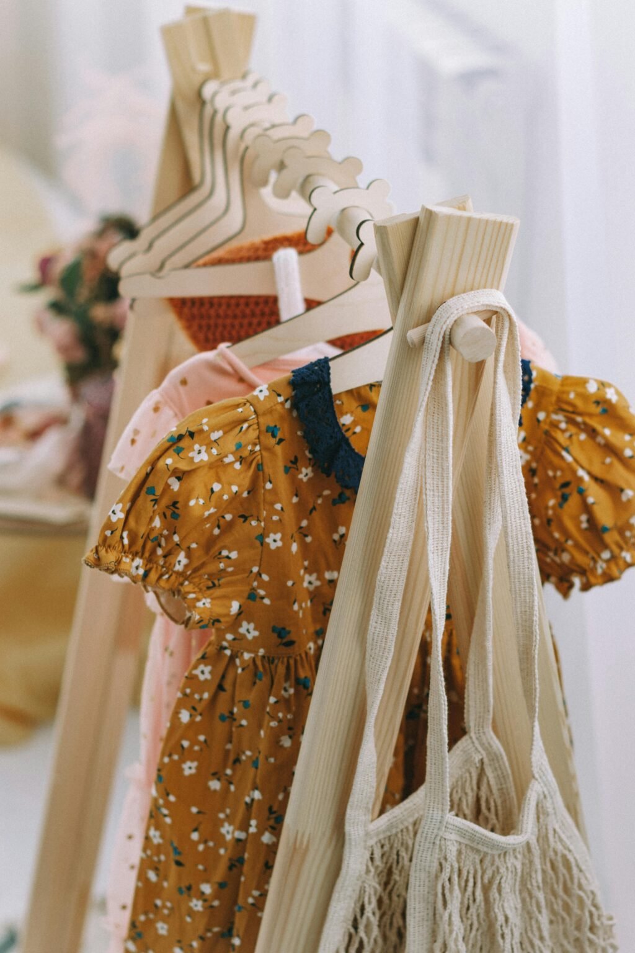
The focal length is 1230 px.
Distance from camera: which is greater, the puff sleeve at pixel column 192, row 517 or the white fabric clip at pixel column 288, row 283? the white fabric clip
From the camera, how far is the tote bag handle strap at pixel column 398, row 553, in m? about 0.789m
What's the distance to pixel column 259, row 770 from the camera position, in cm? about 97.6cm
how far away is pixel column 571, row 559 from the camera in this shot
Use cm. about 98.6cm
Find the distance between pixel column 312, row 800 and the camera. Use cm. about 81.3cm
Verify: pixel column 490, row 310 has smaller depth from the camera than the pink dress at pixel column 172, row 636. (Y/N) Y
